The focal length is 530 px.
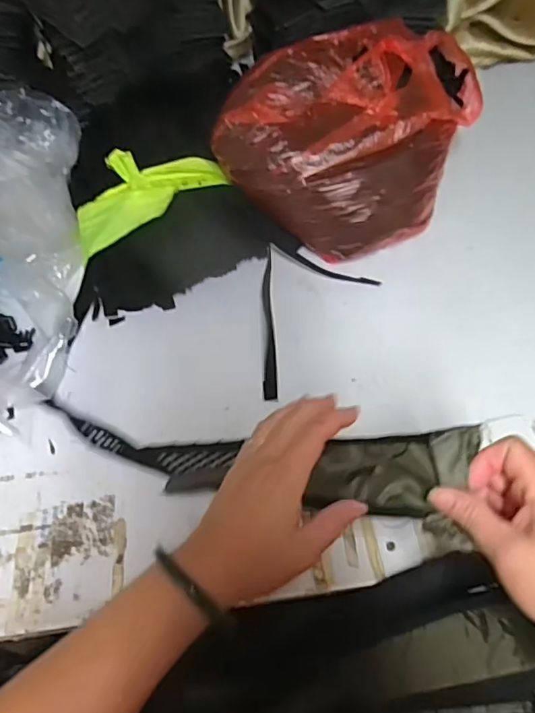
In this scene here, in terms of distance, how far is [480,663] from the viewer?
38.9 centimetres

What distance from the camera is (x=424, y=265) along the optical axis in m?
0.637

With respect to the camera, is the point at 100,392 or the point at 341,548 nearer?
the point at 341,548

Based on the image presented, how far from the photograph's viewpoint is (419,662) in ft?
1.315

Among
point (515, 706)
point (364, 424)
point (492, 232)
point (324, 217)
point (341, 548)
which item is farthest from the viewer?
point (492, 232)

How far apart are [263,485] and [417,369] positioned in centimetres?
29.3

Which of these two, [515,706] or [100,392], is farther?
[100,392]

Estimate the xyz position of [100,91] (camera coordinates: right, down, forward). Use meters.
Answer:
(-0.230, -0.365, 0.734)

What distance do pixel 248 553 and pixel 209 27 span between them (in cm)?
71.3

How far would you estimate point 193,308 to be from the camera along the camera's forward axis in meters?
0.637

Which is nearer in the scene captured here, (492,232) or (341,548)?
(341,548)

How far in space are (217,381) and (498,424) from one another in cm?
29.6

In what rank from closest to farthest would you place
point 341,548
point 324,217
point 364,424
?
point 341,548 → point 364,424 → point 324,217

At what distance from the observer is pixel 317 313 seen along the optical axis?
615 mm

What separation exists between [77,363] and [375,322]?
0.341 meters

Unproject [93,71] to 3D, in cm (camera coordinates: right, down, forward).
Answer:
(-23.6, -38.6, 72.0)

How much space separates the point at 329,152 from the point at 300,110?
0.068m

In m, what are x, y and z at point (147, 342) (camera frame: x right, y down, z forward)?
(-0.139, -0.016, 0.618)

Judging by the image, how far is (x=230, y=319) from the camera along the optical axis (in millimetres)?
623

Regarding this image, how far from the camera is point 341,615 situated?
46.9cm

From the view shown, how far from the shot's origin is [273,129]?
23.21 inches

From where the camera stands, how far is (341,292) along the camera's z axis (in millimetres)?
624

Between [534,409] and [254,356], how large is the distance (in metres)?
0.295
